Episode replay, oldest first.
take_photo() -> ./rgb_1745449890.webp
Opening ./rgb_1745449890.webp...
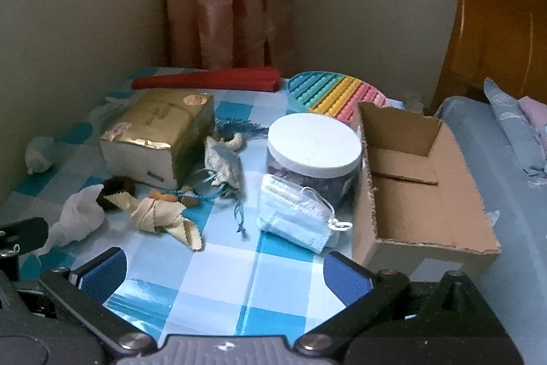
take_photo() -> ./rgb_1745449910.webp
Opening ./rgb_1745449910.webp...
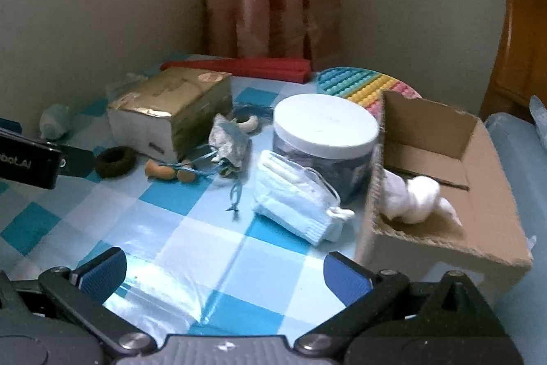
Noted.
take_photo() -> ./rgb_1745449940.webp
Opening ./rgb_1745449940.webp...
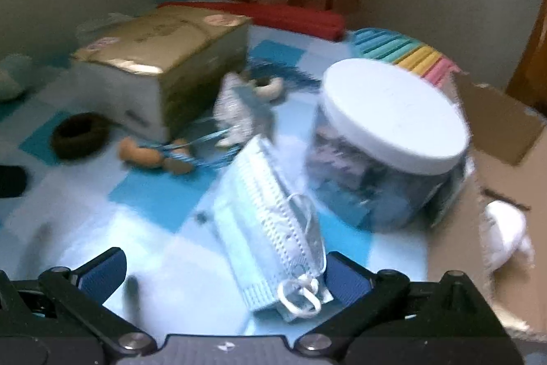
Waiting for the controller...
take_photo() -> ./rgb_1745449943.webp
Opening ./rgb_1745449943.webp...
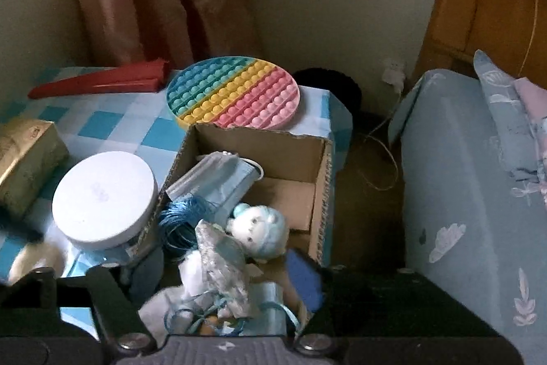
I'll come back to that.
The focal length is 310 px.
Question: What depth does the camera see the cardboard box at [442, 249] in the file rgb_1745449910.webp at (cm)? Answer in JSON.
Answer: {"value_cm": 14.9}

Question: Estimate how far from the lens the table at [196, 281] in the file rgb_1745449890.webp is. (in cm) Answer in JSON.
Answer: {"value_cm": 25.4}

